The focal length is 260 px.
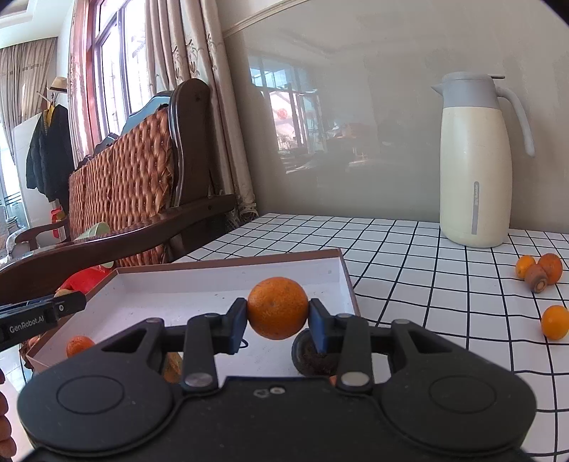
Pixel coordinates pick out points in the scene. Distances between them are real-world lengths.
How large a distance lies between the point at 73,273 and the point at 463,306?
22.59 inches

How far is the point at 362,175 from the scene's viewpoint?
549 mm

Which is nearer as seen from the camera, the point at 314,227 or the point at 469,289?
the point at 469,289

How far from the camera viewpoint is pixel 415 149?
459mm

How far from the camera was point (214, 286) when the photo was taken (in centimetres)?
34.4

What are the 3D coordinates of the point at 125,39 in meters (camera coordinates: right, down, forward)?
(-0.924, -1.219, 1.045)

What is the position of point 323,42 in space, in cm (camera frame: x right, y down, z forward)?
(10.2, -44.9, 47.0)

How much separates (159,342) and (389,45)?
599mm

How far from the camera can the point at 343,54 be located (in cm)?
46.0

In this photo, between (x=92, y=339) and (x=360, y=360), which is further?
(x=92, y=339)

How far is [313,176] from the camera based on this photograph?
24.51 inches

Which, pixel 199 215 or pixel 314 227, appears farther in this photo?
pixel 199 215

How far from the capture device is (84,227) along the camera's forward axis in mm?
1166

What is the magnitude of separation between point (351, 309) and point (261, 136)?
565 millimetres

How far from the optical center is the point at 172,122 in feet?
1.929

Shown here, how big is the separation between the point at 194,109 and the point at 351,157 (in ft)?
1.363

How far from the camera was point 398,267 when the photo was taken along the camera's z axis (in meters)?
0.335
